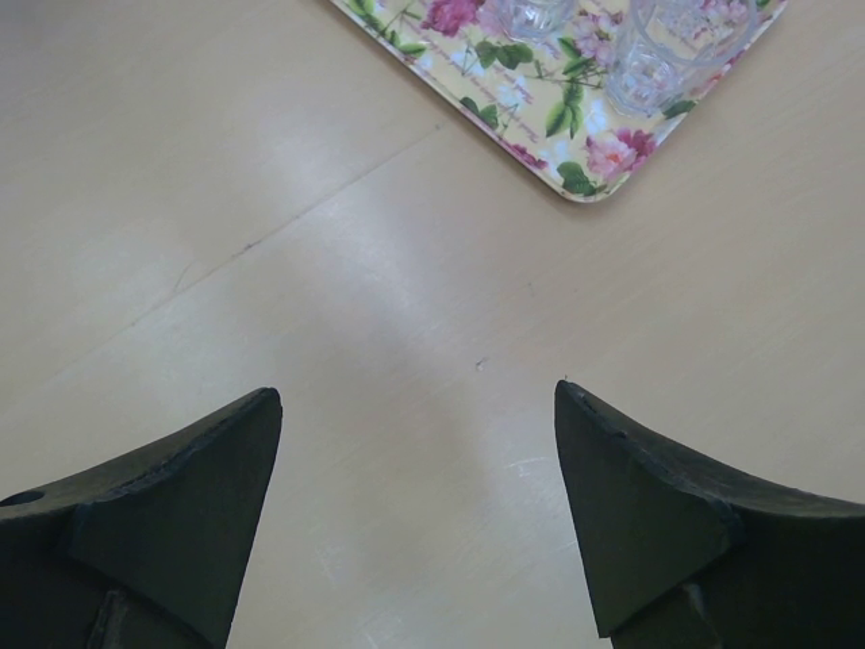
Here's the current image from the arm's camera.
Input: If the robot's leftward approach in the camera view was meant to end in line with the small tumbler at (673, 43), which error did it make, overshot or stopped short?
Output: overshot
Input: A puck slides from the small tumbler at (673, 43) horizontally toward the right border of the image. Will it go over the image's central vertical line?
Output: no
